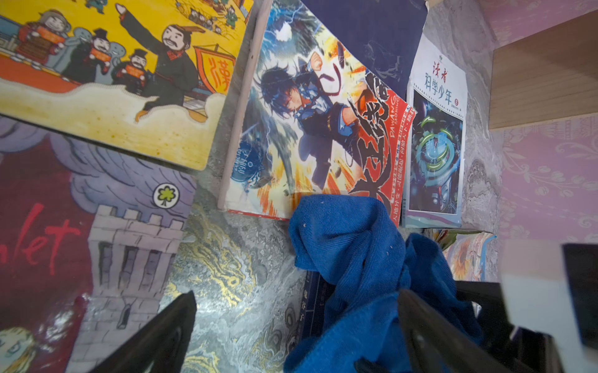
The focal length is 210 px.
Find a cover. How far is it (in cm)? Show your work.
Position in the image: (437, 92)
Edge pixels: (431, 226), (439, 50)
Size in pixels = sqrt((439 - 431)^2 + (226 - 50)^2) = 176 px
Real size ≈ 26.0 cm
Distance = focal length * real size / size in pixels = 210 * 26.0 / 176 = 31.0 cm
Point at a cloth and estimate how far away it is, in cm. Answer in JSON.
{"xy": [349, 244], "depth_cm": 17.6}
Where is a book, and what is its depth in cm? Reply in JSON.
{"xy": [322, 121], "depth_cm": 17.8}
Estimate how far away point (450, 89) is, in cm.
35.3
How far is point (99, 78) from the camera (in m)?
0.10
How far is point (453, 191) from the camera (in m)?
0.36
